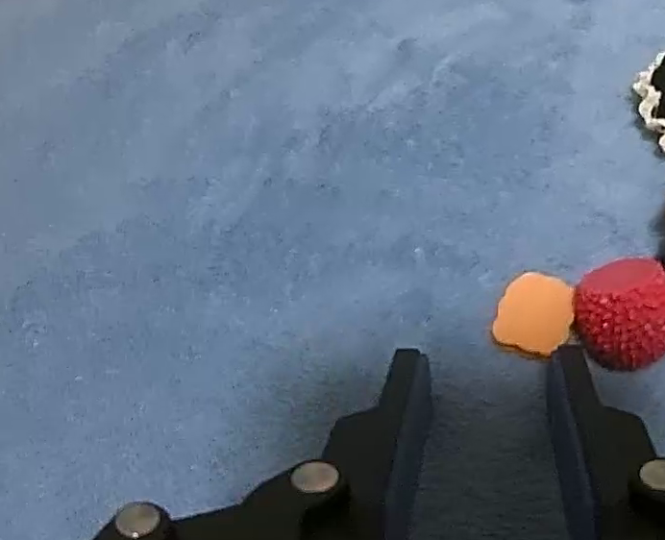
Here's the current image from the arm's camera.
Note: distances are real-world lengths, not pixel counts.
Operator: distance the point at x=170, y=201 and the point at x=540, y=502
Round it.
Robot: 5 inches
Operator: Work out how far the point at x=104, y=506 is from the camera's viewpoint. Round it.
Robot: 5 inches
Operator: From the viewpoint of this shot, is the point at x=540, y=502 under 7 inches away? True or false?
Robot: True
